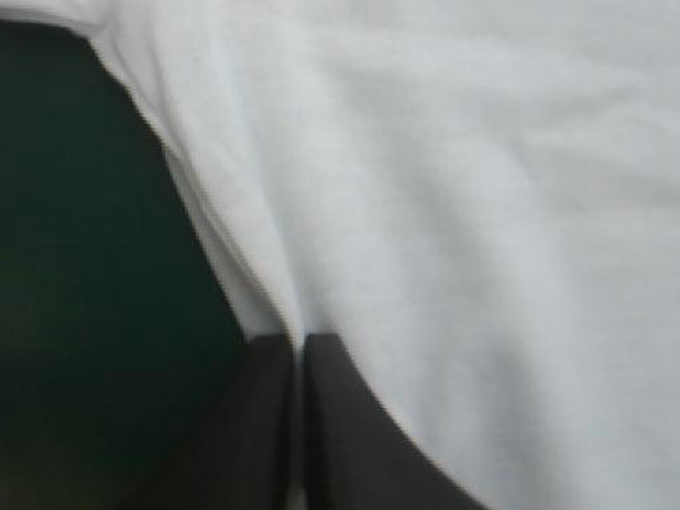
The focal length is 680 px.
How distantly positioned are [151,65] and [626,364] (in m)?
0.104

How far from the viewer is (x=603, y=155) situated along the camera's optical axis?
0.133 metres

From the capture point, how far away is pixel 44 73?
11.7 cm

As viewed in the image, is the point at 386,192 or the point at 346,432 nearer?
the point at 346,432

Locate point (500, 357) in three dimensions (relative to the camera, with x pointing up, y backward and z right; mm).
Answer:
(-19, -130, 29)

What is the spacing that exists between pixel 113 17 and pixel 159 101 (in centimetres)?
1.7

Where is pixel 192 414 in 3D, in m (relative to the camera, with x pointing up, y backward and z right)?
(-0.028, -0.123, -0.026)

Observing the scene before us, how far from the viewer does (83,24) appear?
0.117 meters

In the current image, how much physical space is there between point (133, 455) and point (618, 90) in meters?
0.113

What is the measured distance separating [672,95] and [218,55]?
8.7 cm

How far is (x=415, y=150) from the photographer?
0.127m

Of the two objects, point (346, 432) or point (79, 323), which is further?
point (79, 323)

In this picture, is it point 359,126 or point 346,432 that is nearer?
point 346,432

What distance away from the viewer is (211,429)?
8.6 cm

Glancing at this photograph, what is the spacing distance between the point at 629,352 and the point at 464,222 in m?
0.040

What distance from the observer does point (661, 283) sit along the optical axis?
5.35 inches

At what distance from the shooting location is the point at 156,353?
12.2 cm

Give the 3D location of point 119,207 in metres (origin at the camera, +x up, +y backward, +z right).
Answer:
(0.008, -0.120, -0.040)

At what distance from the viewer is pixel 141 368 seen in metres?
0.122

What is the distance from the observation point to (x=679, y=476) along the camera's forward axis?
0.138 m

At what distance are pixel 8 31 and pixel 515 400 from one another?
0.113 m
